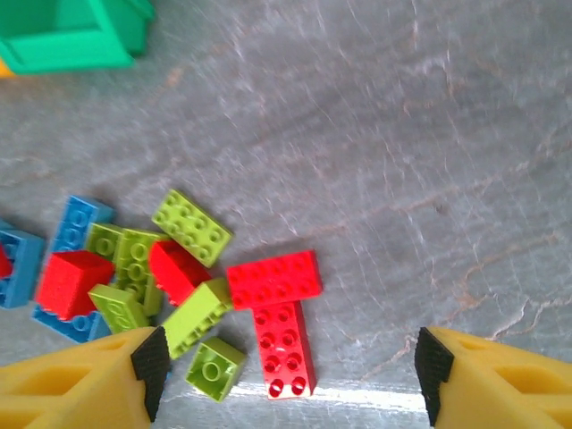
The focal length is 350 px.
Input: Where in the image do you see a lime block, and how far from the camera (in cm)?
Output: (197, 321), 24.4 cm
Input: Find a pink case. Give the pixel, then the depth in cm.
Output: pink case not found
